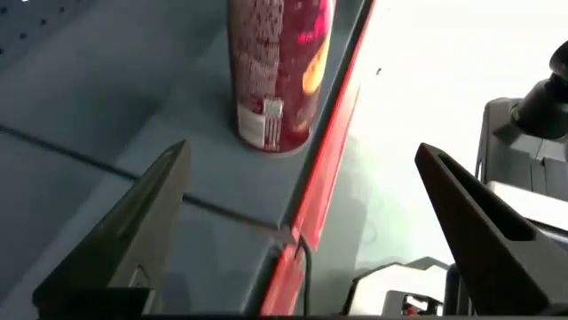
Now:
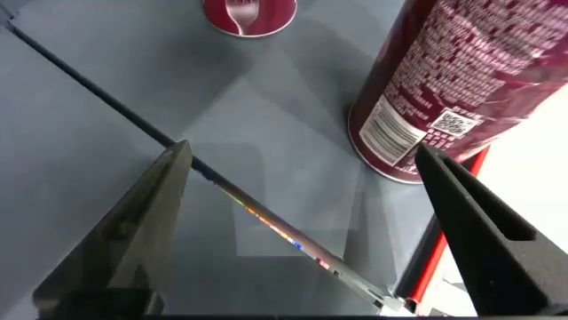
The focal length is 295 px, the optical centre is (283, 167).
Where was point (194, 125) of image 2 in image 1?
[125, 154]
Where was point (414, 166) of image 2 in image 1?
[274, 143]
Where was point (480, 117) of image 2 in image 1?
[280, 98]
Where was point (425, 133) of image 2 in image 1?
[265, 117]
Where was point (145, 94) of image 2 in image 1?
[82, 142]
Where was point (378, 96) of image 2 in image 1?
[236, 103]
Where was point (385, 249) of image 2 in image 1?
[272, 199]
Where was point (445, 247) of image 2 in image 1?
[312, 189]
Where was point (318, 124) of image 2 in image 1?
[214, 134]
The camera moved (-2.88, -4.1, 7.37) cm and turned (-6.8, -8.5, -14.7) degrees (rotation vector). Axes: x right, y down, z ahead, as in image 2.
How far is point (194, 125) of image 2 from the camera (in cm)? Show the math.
Match in image 1: (125, 154)
Lens distortion: small
With the camera's turn undone = (125, 154) rotated by (6.8, 8.5, 14.7) degrees = (187, 88)
Parallax in y = 88 - 125 = -37 px
Pixels from centre = 88 - 167 = -79 px
Depth = (focal length * move down - pixels from centre * move ahead) / parallax = (295 * (-4.1) - (-79) * 7.37) / (-37) = (-1209.5 - (-582.23)) / (-37) = -627.27 / (-37) = 17.0 cm
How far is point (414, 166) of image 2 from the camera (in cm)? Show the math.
Match in image 1: (274, 143)
Lens distortion: small
With the camera's turn undone = (274, 143) rotated by (6.8, 8.5, 14.7) degrees = (329, 111)
Parallax in x = 329 - 414 = -85 px
Pixels from centre = 329 - 283 = 46 px
Depth = (focal length * move right - pixels from centre * move ahead) / parallax = (295 * (-2.88) - 46 * 7.37) / (-85) = (-849.6 - 339.02) / (-85) = -1188.62 / (-85) = 14.0 cm
